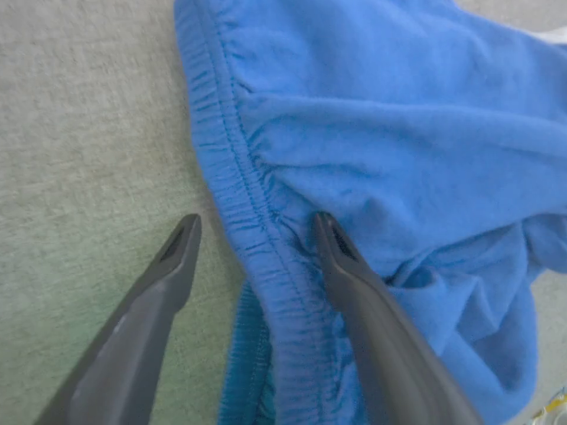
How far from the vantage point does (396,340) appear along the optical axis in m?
0.068

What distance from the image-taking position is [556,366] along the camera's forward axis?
211 millimetres

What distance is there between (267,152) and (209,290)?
5.7 cm

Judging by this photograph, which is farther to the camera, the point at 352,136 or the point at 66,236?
the point at 352,136

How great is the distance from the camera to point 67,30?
0.296 feet

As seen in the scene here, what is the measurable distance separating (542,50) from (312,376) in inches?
8.06

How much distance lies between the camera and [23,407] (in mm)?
85

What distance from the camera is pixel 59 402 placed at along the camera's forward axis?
0.153 ft

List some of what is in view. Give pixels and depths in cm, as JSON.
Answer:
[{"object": "gathered waistband", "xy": [231, 194], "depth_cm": 10.7}]

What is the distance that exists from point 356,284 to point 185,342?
6.8 centimetres

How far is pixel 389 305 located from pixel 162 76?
0.350 feet

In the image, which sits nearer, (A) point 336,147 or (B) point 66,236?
(B) point 66,236

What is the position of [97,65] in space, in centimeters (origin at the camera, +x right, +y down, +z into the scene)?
(-6.7, -5.3, 9.4)

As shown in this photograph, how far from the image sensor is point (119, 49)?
3.80 inches

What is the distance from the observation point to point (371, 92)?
4.86 inches

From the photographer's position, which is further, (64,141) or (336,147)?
(336,147)

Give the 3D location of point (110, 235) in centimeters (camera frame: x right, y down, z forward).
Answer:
(-6.1, 0.8, 9.5)

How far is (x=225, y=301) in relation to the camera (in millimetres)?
111
